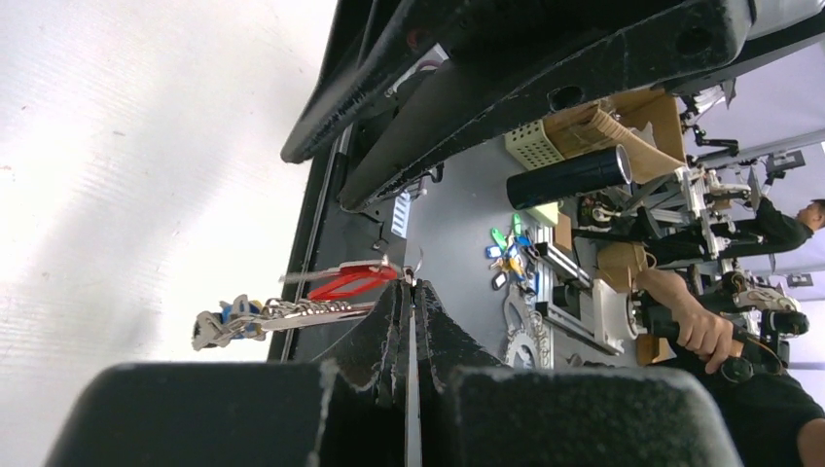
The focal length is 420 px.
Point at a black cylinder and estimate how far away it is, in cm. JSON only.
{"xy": [596, 170], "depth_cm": 70.7}
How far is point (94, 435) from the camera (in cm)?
3.0
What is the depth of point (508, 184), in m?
0.81
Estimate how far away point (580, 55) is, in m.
0.12
